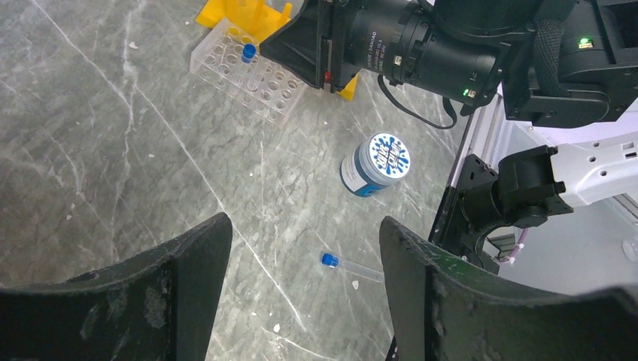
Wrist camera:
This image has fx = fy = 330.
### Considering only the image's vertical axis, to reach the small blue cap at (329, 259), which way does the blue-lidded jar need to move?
Down.

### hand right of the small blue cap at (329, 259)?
No.

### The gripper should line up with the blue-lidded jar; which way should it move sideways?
Right.

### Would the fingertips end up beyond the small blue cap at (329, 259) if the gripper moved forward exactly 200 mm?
Yes.

